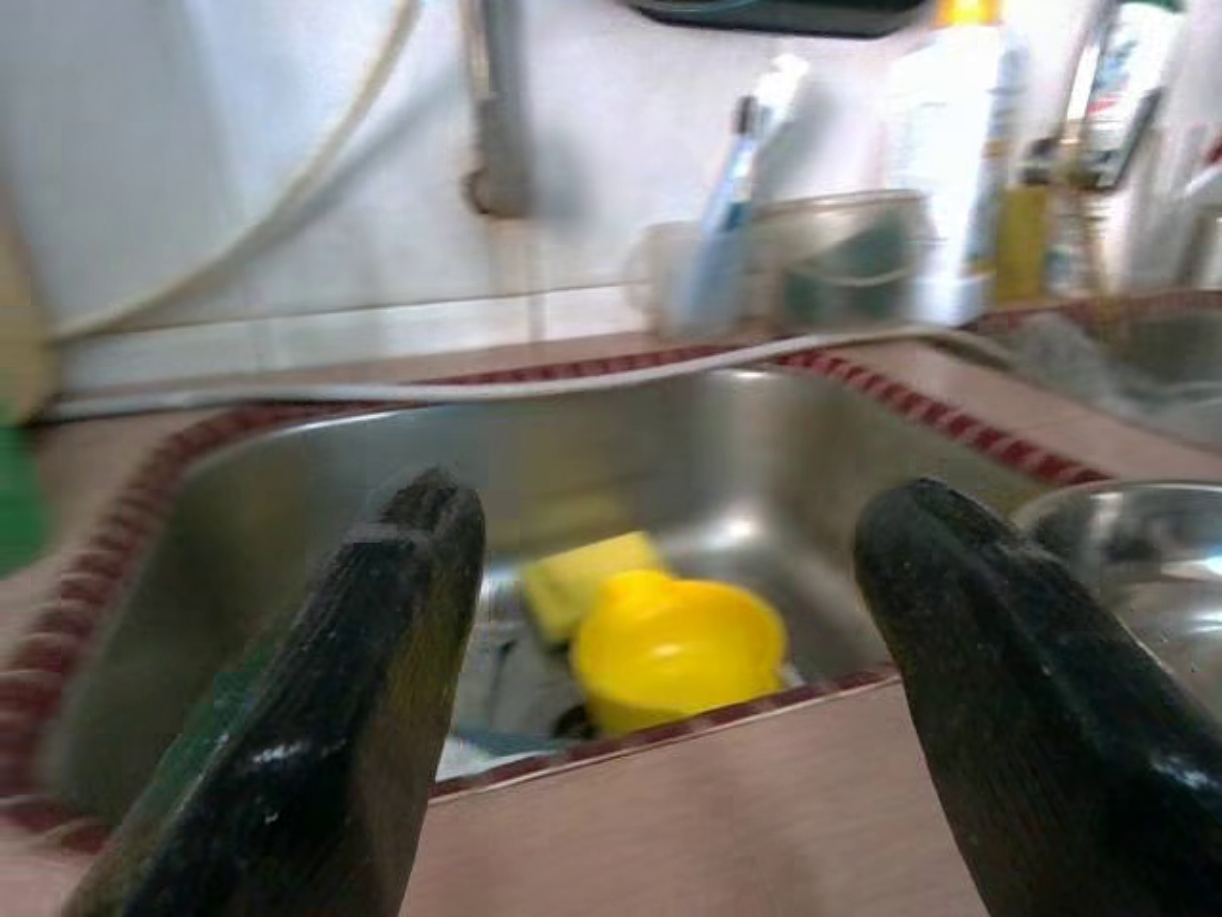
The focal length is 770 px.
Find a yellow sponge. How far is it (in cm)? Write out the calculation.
Location: (562, 583)
Opposite edges: (531, 610), (655, 548)
Span in the image = √((655 - 531)² + (610 - 548)²) = 139 px
Actual span ≈ 9.9 cm
Distance = focal length × actual span / span in the image = 770 × 9.9 / 139 = 54.8 cm
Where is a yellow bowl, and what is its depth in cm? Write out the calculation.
Location: (669, 648)
Opposite edges: (572, 667), (773, 612)
Span in the image = √((773 - 572)² + (667 - 612)²) = 208 px
Actual span ≈ 11.2 cm
Distance = focal length × actual span / span in the image = 770 × 11.2 / 208 = 41.5 cm
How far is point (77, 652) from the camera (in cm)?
25.1
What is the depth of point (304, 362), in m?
0.53
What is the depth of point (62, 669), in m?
0.24
